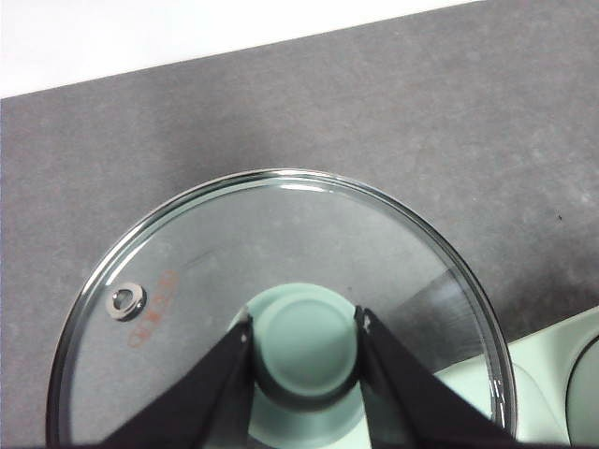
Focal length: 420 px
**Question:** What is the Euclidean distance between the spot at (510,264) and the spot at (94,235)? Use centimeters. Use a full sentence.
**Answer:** The estimated distance from the spot at (94,235) to the spot at (510,264) is 37.1 centimeters.

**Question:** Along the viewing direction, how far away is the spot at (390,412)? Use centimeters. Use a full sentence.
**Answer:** From the lens, the spot at (390,412) is about 8.6 centimeters away.

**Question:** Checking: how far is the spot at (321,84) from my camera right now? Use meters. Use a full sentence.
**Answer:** In this image, the depth of the spot at (321,84) is roughly 0.460 meters.

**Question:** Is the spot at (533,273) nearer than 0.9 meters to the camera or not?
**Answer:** yes

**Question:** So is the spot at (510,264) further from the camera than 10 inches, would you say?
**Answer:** yes

